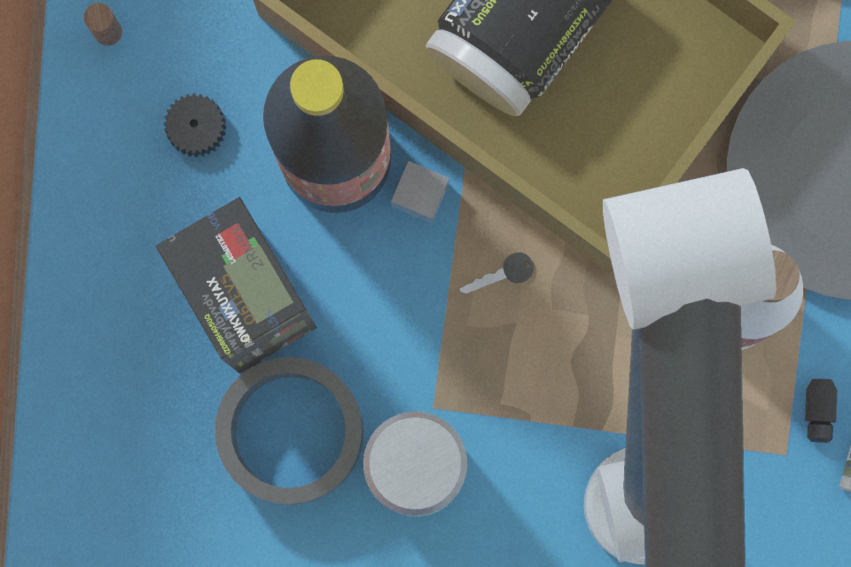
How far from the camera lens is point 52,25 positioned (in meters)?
1.837

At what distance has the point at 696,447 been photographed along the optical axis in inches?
47.52

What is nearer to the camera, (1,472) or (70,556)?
(70,556)

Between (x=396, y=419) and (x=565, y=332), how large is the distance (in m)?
0.177

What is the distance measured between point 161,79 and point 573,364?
34.4 centimetres

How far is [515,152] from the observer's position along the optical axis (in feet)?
5.983

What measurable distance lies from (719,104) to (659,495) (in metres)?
0.653

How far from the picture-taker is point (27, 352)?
5.959ft

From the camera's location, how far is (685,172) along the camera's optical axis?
182.5 centimetres

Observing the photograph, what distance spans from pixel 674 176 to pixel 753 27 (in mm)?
137

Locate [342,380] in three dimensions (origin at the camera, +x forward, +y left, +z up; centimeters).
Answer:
(181.4, 5.6, -6.6)

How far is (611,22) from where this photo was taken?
6.009ft

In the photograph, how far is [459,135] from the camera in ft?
5.749

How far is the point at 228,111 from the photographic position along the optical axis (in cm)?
183.1

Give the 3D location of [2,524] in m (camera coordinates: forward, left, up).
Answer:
(2.592, 0.412, -0.234)

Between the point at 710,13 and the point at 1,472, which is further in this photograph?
the point at 1,472

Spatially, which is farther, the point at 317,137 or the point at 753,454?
the point at 753,454

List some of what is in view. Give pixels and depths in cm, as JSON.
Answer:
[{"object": "bottle", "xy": [329, 133], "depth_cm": 159.5}, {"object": "cube", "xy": [420, 192], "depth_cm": 179.5}]
